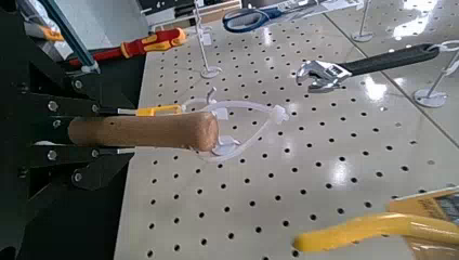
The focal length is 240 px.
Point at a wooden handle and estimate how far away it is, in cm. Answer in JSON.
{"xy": [186, 131], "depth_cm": 10.2}
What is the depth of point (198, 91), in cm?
40.4
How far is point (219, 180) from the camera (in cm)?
28.5
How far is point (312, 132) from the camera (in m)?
0.31
